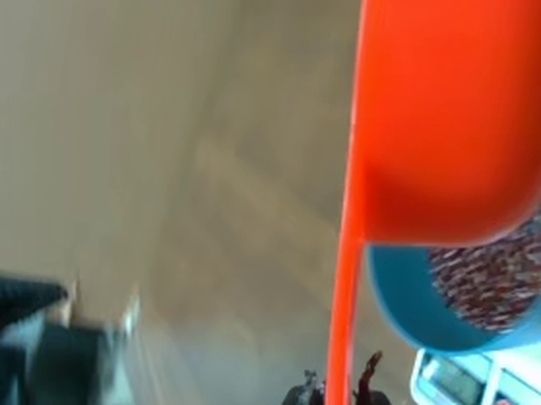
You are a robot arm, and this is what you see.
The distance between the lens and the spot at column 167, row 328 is 38.1 inches.
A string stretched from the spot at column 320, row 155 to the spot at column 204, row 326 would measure 11.9 inches.
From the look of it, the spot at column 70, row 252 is 42.5 inches from the camera.
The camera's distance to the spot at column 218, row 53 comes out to 40.7 inches.
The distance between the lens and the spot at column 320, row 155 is 27.3 inches.
